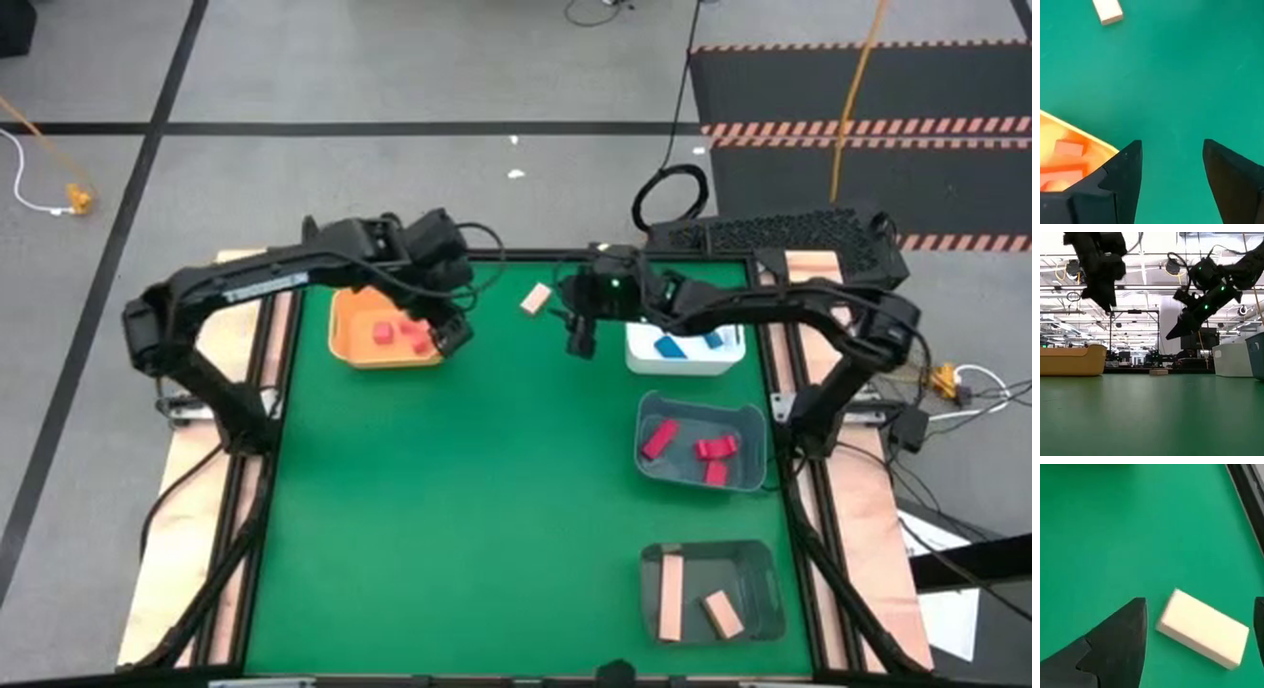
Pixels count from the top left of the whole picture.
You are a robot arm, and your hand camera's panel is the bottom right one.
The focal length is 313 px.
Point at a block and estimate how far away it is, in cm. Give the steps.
Location: (1202, 628)
Edges: (1165, 608), (1244, 651)
Apparent size = sqrt((1244 - 1165)^2 + (651 - 608)^2) = 90 px
Real size: about 6.3 cm
Depth = focal length * real size / apparent size = 313 * 6.3 / 90 = 21.9 cm
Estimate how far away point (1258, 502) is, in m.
0.30
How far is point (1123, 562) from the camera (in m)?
0.24
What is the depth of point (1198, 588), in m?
0.25
